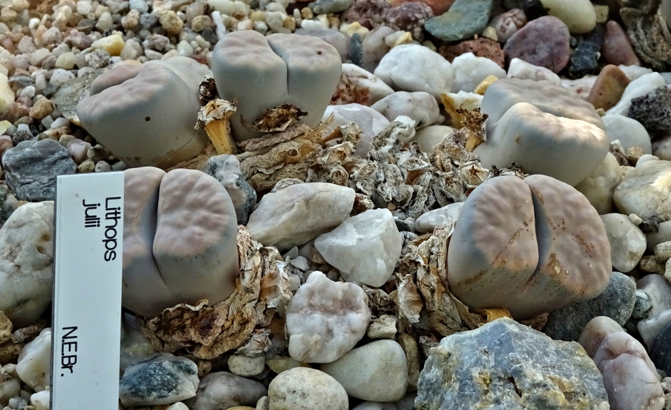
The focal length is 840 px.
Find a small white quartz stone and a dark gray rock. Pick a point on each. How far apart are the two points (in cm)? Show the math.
Small white quartz stone: pixel (325, 319), depth ≈ 15.5 cm
Dark gray rock: pixel (594, 307), depth ≈ 16.5 cm
Gap in the image plane ≈ 5.3 cm
Depth gap = 16.5 - 15.5 = 1.0 cm
Straight-line distance = sqrt(gap in the image plane^2 + depth gap^2) = sqrt(5.3^2 + 1.0^2) = 5.4 cm
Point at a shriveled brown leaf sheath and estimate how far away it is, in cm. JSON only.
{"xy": [222, 315], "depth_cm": 15.4}
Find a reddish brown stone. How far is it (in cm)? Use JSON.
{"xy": [476, 49], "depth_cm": 24.9}
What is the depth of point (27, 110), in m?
0.205
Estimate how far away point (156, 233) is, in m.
0.148
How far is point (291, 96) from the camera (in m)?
0.180
